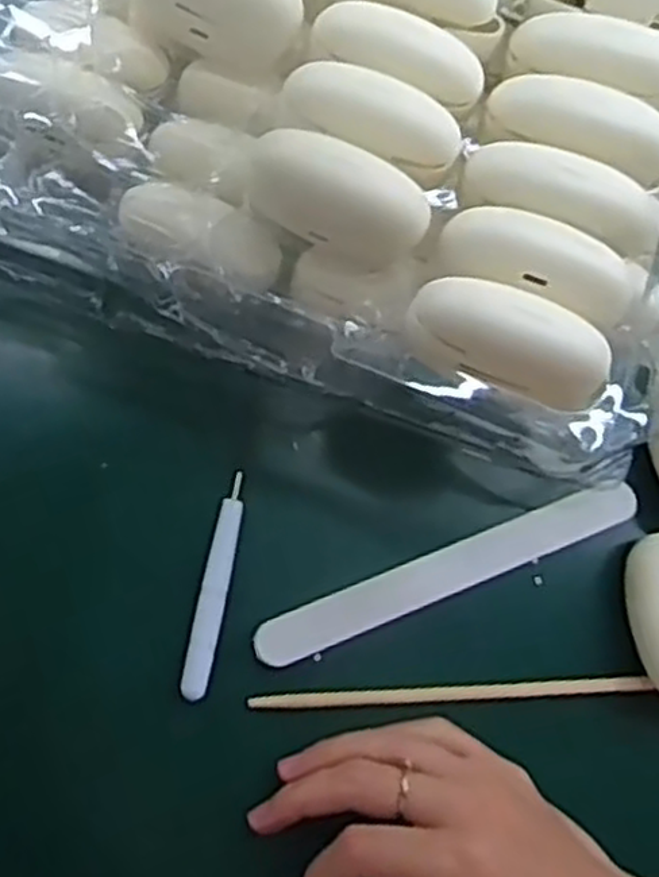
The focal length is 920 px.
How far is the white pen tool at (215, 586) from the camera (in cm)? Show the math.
Edges: (240, 471), (189, 702)
True size across the line of sight ≈ 9.8 cm
Size in the image = √((240 − 189)² + (702 − 471)²) = 237 px
Distance from the camera = focal length × true size / size in the image = 920 × 9.8 / 237 = 38.0 cm
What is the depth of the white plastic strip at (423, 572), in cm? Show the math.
Edges: (254, 654), (634, 492)
True size across the line of sight ≈ 17.2 cm
Size in the image = √((634 − 254)² + (654 − 492)²) = 413 px
Distance from the camera = focal length × true size / size in the image = 920 × 17.2 / 413 = 38.3 cm
